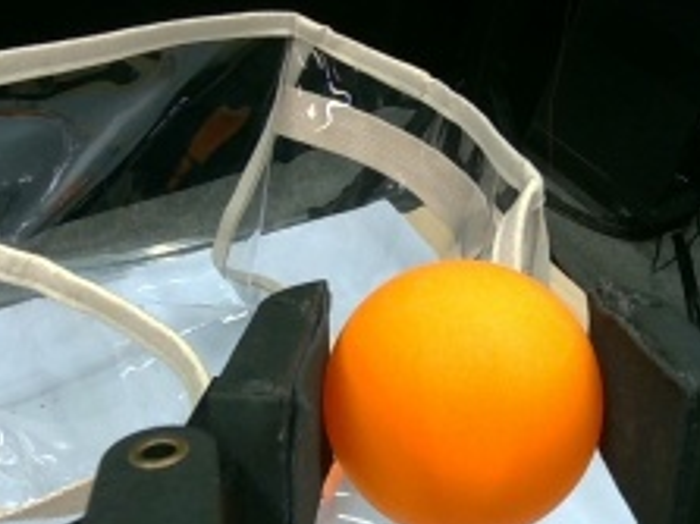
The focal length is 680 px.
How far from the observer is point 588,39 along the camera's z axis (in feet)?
4.671

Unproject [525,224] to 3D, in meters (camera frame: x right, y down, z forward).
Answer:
(0.055, -0.012, 0.208)

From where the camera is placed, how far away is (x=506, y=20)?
4.336 feet

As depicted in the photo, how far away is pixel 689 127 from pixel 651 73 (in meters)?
0.139

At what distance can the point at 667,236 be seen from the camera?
1588 millimetres

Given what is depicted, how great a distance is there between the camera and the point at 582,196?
1643 mm

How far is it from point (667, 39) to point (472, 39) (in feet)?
1.318

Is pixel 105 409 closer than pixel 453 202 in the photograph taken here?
No

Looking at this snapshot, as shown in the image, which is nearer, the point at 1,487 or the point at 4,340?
the point at 1,487

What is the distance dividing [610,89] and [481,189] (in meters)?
1.356

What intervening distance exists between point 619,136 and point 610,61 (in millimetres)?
172

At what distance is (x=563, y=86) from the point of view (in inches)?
59.15

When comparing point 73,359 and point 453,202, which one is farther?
point 73,359

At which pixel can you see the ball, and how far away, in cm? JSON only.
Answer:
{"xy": [463, 396], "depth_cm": 8.4}

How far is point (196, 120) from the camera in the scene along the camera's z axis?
13.15 inches

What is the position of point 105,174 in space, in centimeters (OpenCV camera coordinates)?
(-10.9, -3.9, 31.8)

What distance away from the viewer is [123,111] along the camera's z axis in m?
0.305

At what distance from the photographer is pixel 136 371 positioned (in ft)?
1.305
